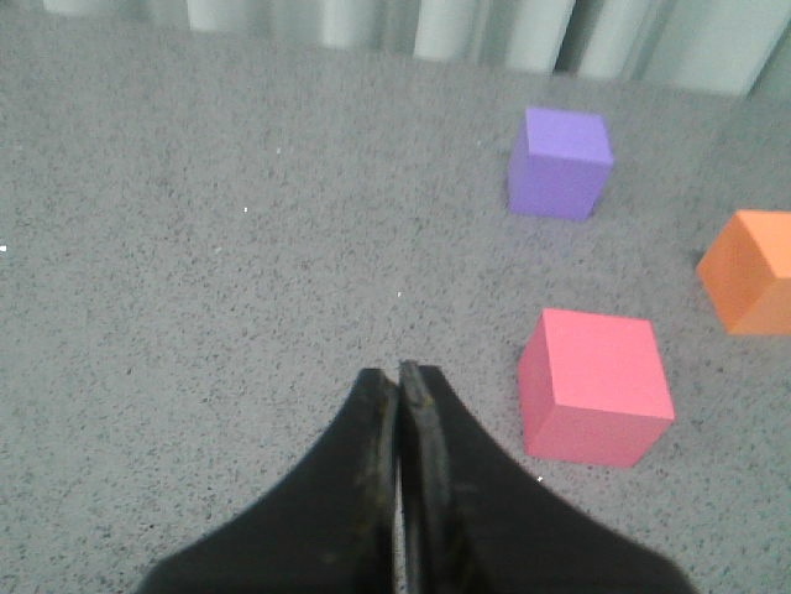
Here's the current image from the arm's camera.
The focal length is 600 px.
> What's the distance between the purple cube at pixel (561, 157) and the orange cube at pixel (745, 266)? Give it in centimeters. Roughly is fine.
14cm.
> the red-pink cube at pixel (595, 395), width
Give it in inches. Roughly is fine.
3in.
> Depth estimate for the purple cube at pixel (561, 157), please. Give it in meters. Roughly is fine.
0.43m.
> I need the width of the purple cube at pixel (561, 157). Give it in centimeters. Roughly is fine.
8cm.
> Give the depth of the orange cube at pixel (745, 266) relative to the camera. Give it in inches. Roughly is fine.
16in.
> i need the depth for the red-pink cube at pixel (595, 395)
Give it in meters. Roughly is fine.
0.30m.
